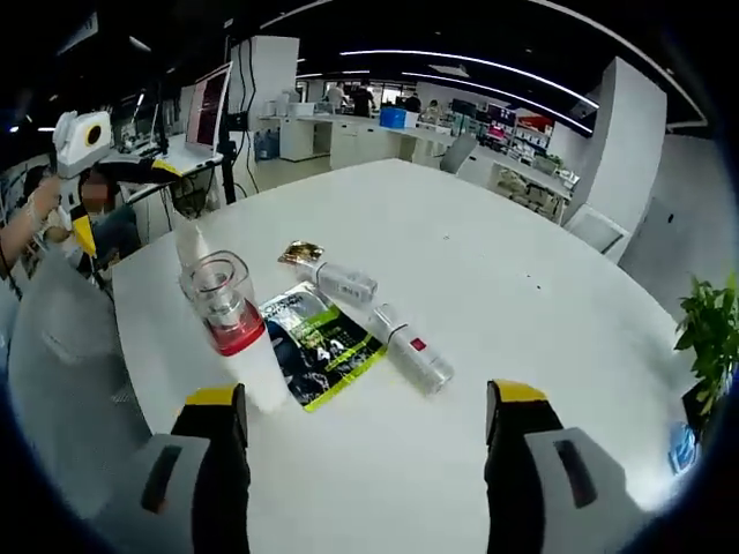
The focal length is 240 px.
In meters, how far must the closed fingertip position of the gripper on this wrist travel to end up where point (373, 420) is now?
0.119

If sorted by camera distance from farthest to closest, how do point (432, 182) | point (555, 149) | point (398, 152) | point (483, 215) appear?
point (555, 149), point (398, 152), point (432, 182), point (483, 215)

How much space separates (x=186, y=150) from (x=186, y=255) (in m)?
0.684

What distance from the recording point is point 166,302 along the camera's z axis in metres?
0.280

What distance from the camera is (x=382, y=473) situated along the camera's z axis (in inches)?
6.57

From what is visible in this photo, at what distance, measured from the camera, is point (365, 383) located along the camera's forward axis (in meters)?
0.241

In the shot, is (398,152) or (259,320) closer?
(259,320)

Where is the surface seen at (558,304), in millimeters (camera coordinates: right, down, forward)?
(384, 55, 374)

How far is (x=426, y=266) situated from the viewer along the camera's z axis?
41.6 centimetres

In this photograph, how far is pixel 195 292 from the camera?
10.5cm

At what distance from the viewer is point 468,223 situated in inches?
22.87

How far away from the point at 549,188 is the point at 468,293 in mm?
2059

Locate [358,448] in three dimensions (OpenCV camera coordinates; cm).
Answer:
(-0.7, 16.0, 18.6)

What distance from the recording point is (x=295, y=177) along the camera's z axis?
2.816 m

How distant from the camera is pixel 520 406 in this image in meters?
0.071

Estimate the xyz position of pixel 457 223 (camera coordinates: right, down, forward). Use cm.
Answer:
(22.8, -13.3, 56.9)

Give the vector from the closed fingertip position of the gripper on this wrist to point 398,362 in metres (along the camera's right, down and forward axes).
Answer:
(0.026, 0.044, 0.137)

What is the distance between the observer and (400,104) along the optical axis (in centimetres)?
457.9

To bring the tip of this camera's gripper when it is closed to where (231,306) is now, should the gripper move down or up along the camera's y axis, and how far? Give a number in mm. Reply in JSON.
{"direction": "up", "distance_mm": 39}

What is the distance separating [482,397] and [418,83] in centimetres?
631.8

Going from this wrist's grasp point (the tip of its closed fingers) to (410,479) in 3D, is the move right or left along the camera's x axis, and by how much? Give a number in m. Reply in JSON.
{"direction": "right", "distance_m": 0.029}

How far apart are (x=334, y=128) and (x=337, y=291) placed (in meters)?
3.002

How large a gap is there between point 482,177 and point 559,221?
910 millimetres

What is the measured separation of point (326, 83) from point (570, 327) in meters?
6.244

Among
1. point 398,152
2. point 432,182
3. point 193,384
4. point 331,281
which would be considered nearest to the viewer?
point 193,384

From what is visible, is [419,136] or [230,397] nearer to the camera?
[230,397]
